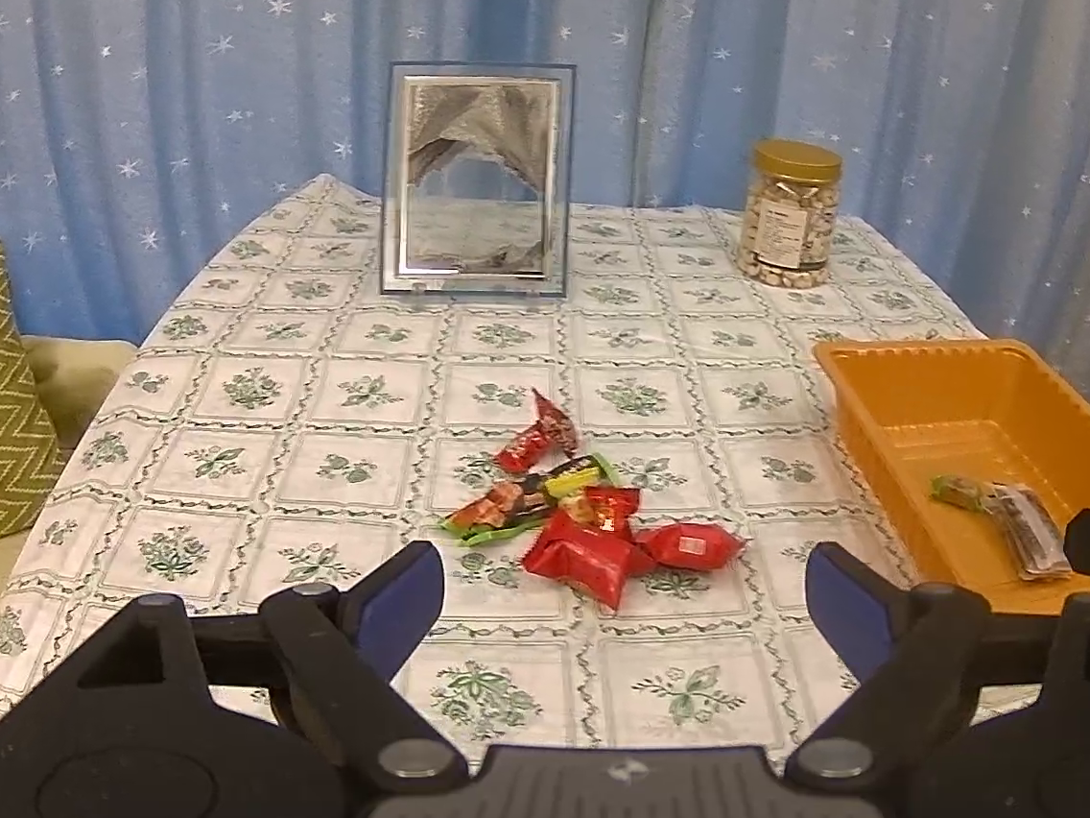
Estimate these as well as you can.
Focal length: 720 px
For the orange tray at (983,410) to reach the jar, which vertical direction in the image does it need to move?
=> up
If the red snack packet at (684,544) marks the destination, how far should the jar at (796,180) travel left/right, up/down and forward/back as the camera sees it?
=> 13.9 cm left; 28.8 cm down; 30.1 cm back
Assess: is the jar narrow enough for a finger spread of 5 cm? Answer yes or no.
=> no
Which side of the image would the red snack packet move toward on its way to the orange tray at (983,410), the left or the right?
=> right
